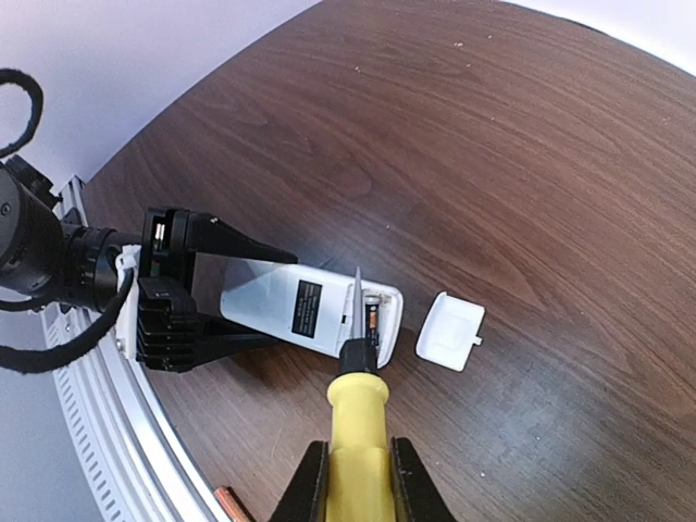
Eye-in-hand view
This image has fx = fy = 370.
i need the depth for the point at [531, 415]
Approx. 20.6 centimeters
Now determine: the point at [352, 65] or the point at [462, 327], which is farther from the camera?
The point at [352, 65]
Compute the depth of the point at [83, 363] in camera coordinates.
Approx. 32.0 centimeters
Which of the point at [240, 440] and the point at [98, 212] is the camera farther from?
The point at [98, 212]
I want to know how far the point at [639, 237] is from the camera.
Approx. 23.9 centimeters
